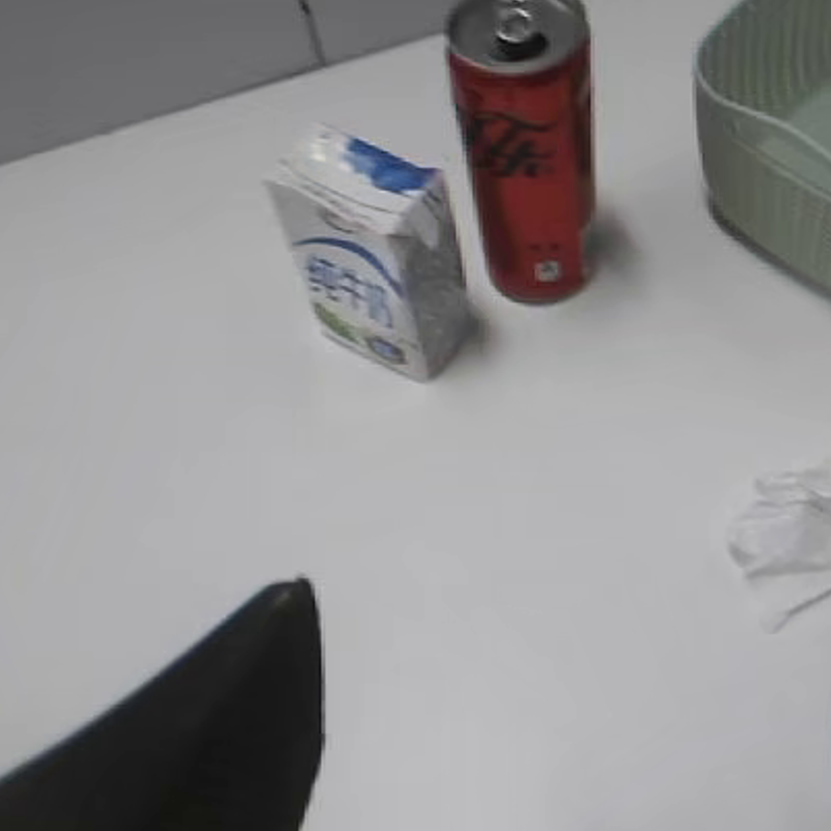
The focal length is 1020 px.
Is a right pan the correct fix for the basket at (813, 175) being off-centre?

yes

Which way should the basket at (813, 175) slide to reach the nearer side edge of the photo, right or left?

right

